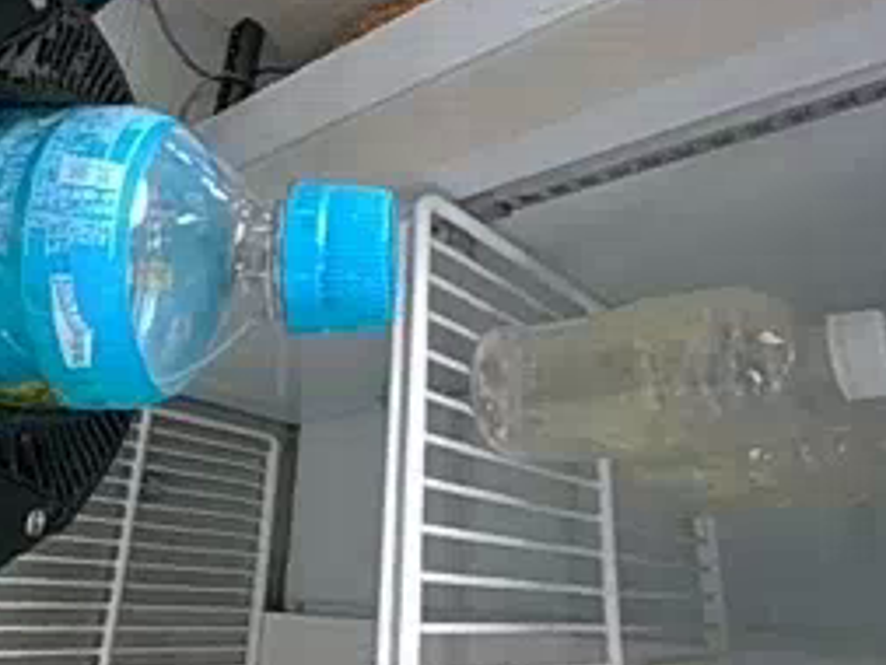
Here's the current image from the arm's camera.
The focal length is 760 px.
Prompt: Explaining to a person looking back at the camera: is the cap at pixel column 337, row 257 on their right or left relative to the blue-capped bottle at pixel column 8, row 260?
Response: left

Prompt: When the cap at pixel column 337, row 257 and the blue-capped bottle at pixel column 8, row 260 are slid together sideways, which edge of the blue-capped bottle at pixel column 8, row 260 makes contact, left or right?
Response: right

